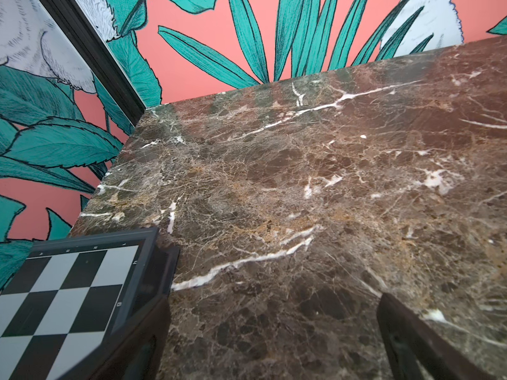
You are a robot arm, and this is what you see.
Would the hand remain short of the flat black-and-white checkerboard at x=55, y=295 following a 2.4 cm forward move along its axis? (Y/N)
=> Y
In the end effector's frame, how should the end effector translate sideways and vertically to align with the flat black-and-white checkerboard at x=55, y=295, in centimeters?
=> 15.9 cm left, 5.1 cm down
